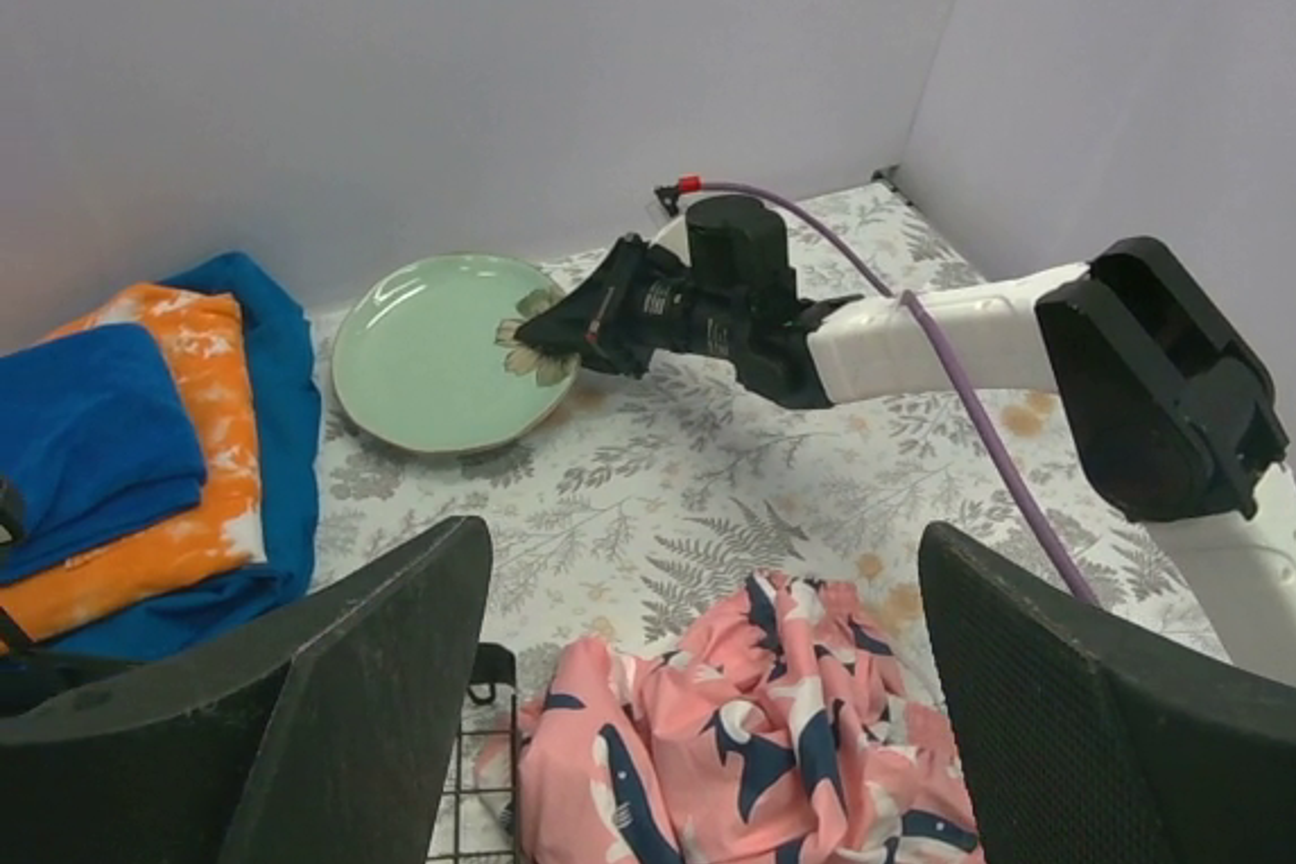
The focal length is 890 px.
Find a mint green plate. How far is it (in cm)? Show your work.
Position in the image: (435, 374)
Edges: (334, 361), (528, 348)
Size in the image = √((528 - 334)² + (361 - 348)²) = 194 px
Physical size ≈ 15.9 cm
Depth = focal length · physical size / size in the image = 890 · 15.9 / 194 = 72.9 cm
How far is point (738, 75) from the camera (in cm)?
85.1
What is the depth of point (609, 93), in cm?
79.0
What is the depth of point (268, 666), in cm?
8.3
